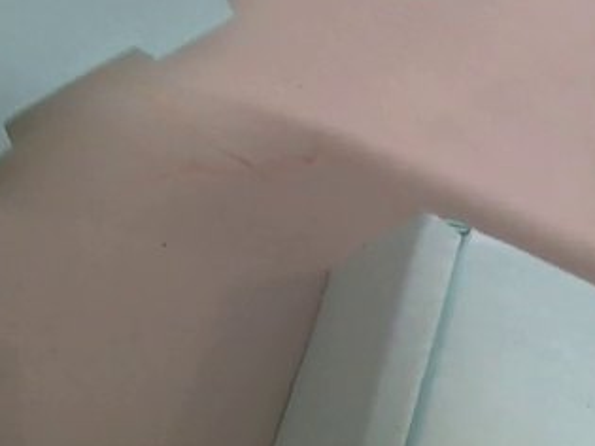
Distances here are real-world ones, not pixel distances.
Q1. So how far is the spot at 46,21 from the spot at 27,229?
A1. 3.4 cm

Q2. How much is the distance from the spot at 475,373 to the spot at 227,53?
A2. 7.4 cm

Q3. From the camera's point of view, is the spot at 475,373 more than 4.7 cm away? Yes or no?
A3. yes

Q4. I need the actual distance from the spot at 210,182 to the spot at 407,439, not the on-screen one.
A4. 5.9 cm

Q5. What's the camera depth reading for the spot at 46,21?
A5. 12.4 cm

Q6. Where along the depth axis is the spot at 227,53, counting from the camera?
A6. 14.2 cm

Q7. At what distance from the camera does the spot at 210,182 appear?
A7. 13.5 cm

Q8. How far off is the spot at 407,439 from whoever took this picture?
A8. 10.1 cm

